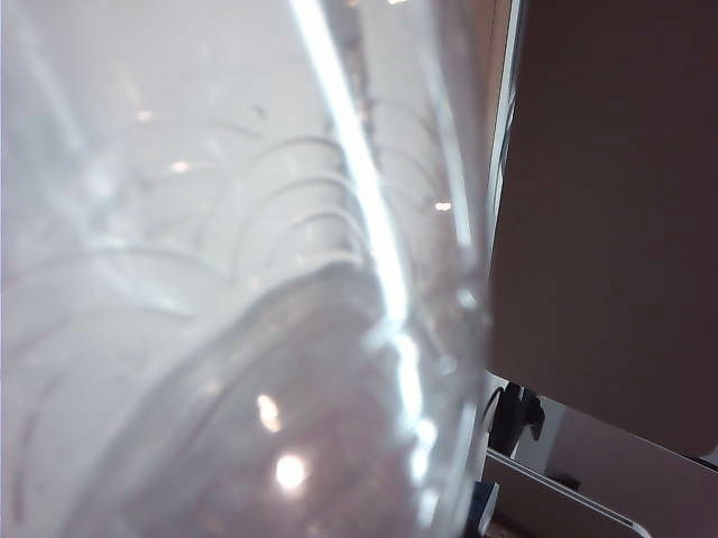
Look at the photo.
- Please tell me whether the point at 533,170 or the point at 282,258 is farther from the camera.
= point at 533,170
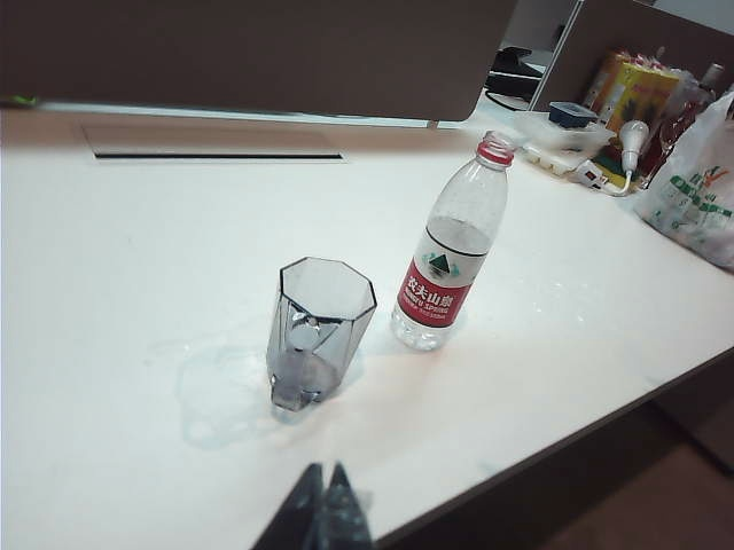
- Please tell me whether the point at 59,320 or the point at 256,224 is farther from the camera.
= point at 256,224
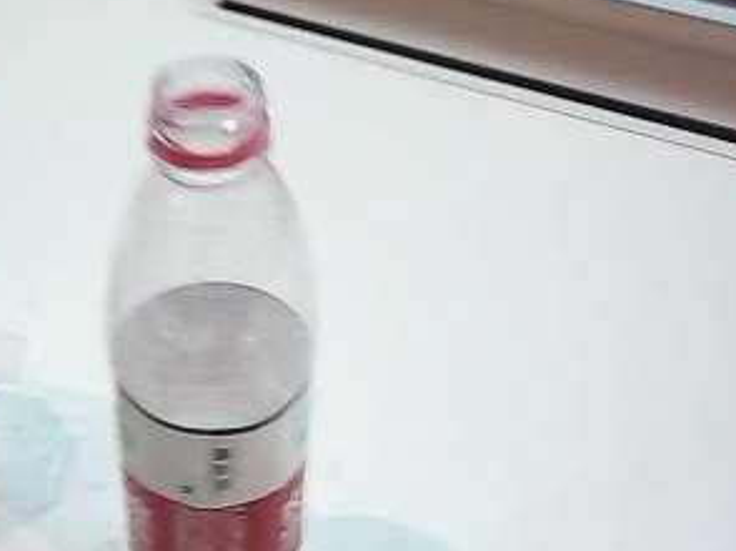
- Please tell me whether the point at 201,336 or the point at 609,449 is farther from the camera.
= point at 609,449
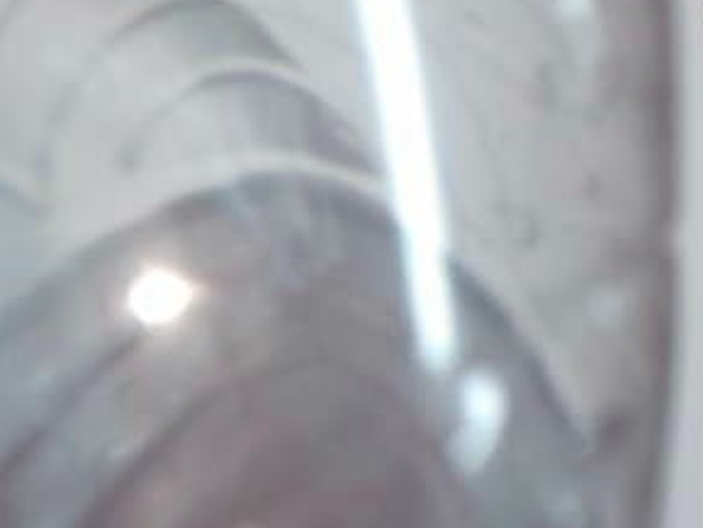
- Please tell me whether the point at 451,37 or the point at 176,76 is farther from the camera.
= point at 451,37
